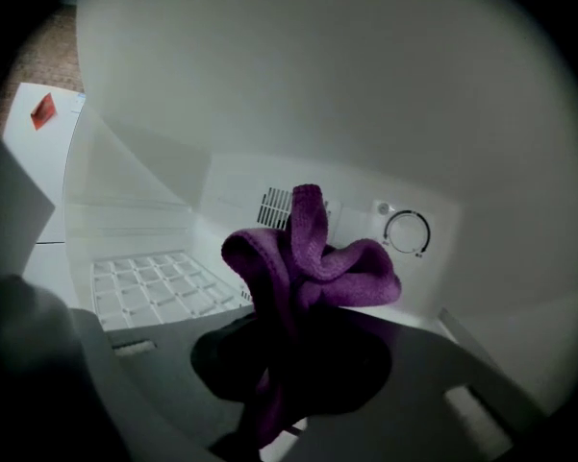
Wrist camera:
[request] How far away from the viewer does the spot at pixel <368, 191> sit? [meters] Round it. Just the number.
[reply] 0.11
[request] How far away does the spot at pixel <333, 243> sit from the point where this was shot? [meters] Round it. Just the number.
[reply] 0.13
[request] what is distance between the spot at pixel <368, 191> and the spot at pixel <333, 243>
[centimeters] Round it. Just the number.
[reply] 6
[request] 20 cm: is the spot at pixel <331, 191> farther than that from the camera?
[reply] Nope.
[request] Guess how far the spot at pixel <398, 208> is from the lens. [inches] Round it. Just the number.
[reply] 4
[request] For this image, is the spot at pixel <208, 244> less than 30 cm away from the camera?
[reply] Yep.
